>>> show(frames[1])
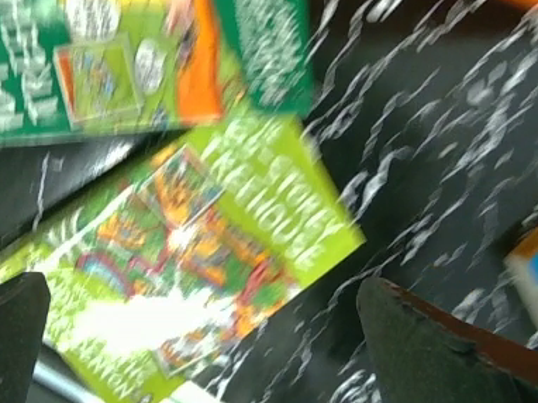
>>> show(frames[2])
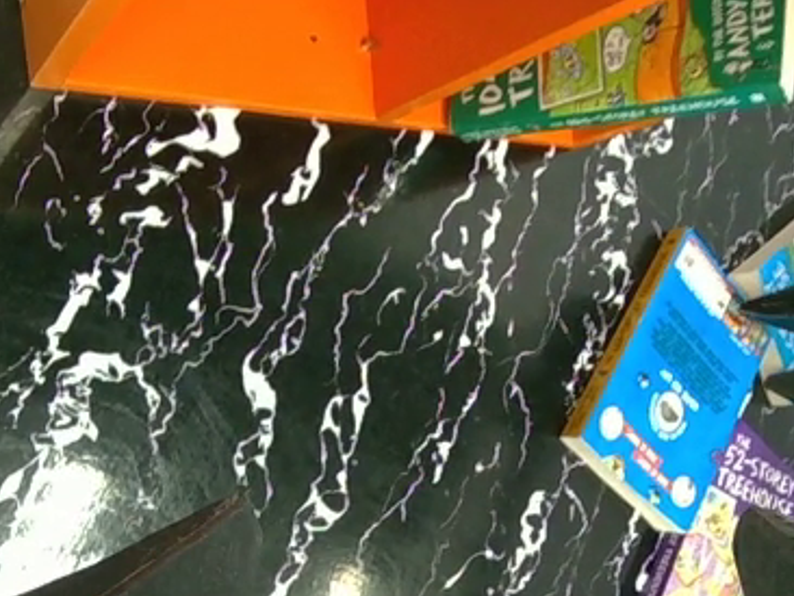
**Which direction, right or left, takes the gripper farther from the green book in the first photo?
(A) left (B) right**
B

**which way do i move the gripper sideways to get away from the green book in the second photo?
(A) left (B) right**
A

